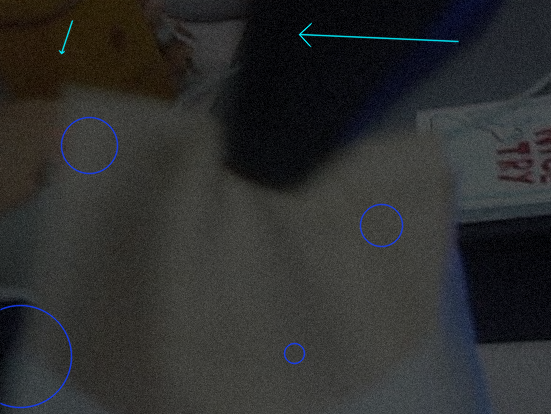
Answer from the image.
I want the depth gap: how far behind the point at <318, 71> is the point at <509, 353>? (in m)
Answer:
Approximately 0.233 meters.
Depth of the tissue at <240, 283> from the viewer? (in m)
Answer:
Approximately 0.092 meters.
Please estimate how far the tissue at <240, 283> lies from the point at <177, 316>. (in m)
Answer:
Approximately 0.008 meters.
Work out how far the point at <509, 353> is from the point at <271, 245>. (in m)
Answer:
Approximately 0.268 meters.
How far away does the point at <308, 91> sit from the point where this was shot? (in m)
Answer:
Approximately 0.105 meters.
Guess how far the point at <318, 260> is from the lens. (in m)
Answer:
Approximately 0.095 meters.
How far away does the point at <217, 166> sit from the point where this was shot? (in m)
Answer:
Approximately 0.102 meters.
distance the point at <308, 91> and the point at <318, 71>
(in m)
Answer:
Approximately 0.003 meters.
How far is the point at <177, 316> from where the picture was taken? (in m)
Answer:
Approximately 0.089 meters.
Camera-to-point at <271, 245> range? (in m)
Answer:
Approximately 0.096 meters.
